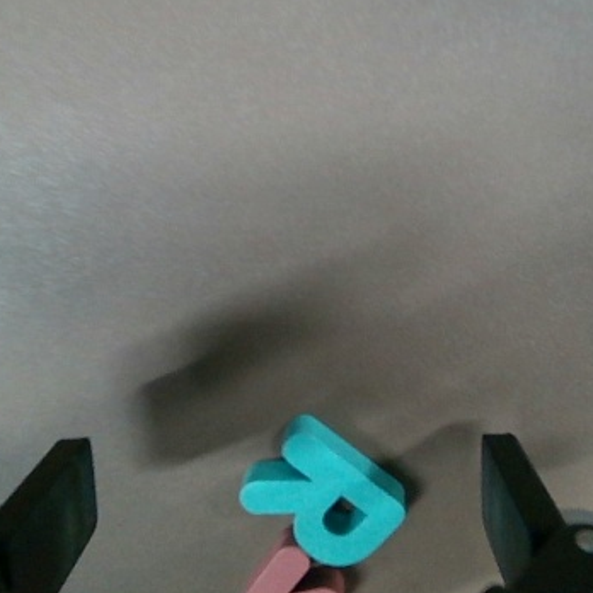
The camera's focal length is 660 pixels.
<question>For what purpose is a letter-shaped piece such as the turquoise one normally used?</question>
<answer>It is normally used as a toy or teaching aid for learning letters and spelling words.</answer>
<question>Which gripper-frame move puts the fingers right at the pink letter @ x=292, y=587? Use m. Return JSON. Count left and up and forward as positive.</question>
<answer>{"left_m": -0.001, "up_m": -0.033, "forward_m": -0.008}</answer>
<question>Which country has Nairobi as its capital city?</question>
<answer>Kenya</answer>
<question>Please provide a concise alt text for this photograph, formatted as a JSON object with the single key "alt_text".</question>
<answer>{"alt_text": "A turquoise letter R and part of a pink piece on a plain grey surface, with dark gripper fingers at the lower edges."}</answer>
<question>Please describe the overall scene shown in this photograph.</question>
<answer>The photograph shows a plain grey surface with soft shadows across it. A turquoise letter-shaped piece lies near the bottom, touching a pink piece that is partly cut off by the edge of the frame. Two dark gripper fingers are visible at the lower left and lower right.</answer>
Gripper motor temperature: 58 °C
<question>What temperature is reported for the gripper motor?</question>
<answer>The reported gripper motor temperature is 58 °C.</answer>
